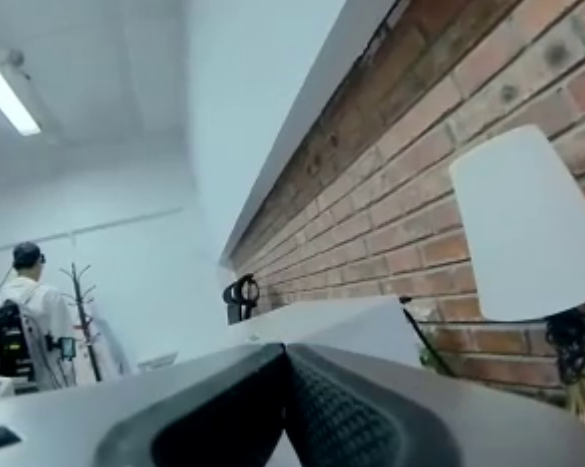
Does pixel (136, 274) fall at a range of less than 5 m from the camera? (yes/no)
Yes.
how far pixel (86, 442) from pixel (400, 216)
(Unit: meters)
Somewhere around 0.637 m.
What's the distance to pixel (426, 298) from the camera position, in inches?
I'd estimate 23.9 in.
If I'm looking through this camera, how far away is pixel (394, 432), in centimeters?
It's 5.8 cm away.
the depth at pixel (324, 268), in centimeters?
Its depth is about 104.1 cm.
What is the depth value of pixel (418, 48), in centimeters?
It's about 44.1 cm away.
